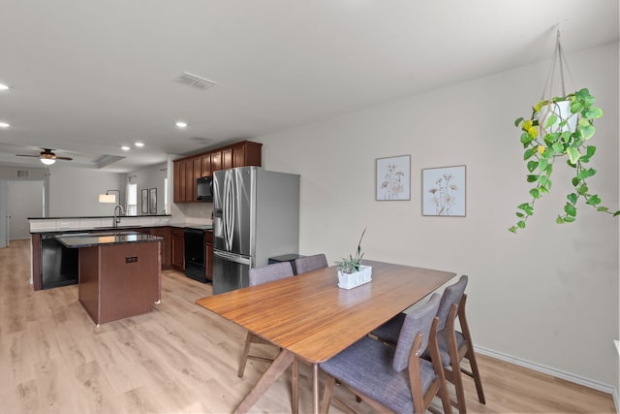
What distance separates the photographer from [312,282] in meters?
2.06

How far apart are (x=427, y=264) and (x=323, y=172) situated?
5.57ft

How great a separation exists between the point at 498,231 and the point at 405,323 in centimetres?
175

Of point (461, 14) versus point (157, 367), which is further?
point (157, 367)

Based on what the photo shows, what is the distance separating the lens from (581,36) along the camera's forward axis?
195 centimetres

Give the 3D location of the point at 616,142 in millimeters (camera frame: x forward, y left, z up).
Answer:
(2010, -2146, 454)

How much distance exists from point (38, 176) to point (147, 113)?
319 inches

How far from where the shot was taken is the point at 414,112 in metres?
2.95

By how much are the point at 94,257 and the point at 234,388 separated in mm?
2282

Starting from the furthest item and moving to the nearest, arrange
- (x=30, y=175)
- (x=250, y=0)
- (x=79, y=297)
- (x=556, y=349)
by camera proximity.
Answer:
(x=30, y=175)
(x=79, y=297)
(x=556, y=349)
(x=250, y=0)

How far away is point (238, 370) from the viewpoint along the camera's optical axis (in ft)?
7.30

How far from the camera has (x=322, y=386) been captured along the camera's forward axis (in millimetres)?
2102

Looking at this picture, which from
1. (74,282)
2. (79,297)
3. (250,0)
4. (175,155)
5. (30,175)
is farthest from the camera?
(30,175)

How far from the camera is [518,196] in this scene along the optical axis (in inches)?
92.8

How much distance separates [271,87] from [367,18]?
1.24 m

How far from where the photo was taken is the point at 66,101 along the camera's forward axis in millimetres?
3109

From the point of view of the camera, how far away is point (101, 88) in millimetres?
2783

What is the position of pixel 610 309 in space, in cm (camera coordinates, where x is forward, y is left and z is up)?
(202, -212, -72)

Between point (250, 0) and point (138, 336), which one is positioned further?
point (138, 336)

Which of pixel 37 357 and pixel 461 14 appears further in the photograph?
pixel 37 357

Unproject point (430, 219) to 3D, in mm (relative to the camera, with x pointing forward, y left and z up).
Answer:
(2828, -1188, -124)

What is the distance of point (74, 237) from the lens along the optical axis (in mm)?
3588

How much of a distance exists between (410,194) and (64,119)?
446 cm
